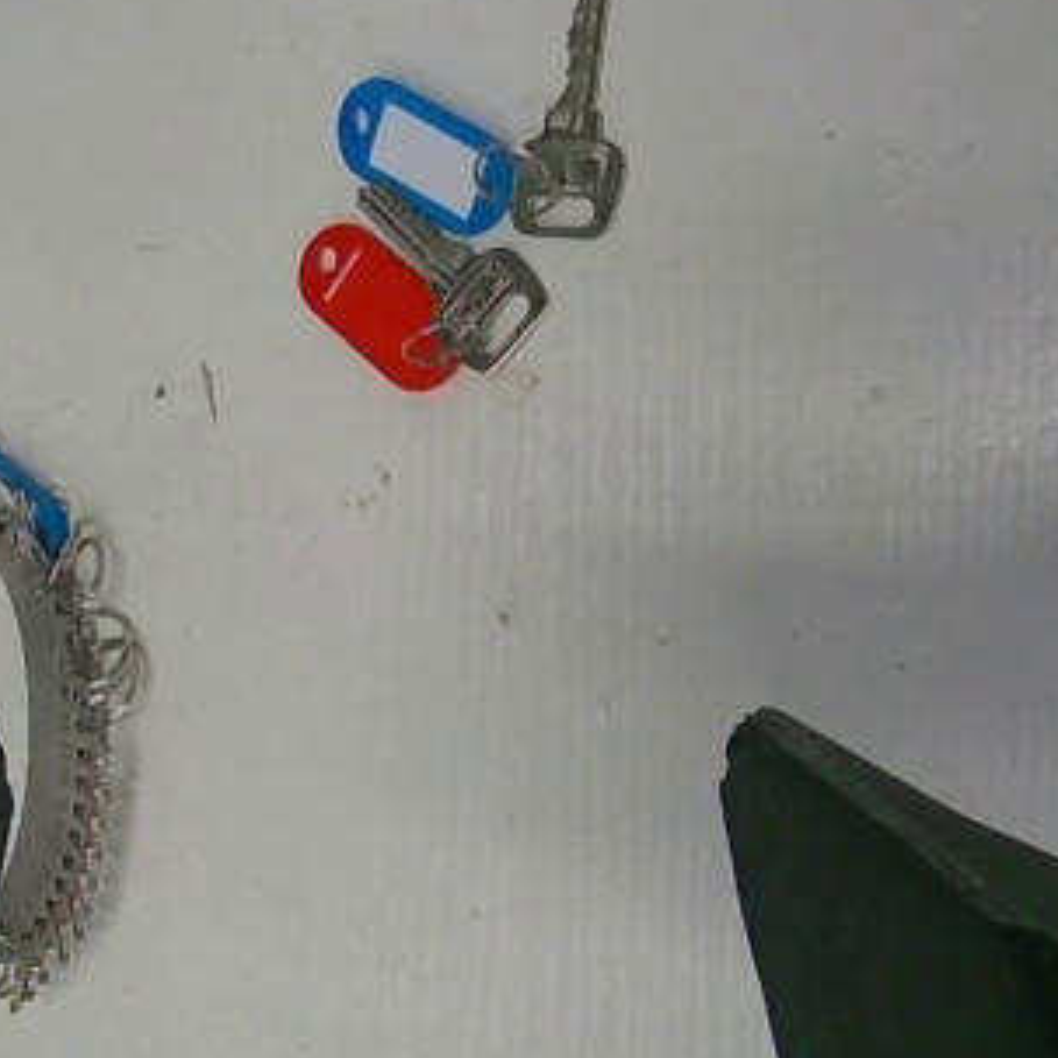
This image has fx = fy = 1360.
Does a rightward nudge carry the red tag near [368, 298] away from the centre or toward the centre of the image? Toward the centre.
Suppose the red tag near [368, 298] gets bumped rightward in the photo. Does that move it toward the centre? Yes.
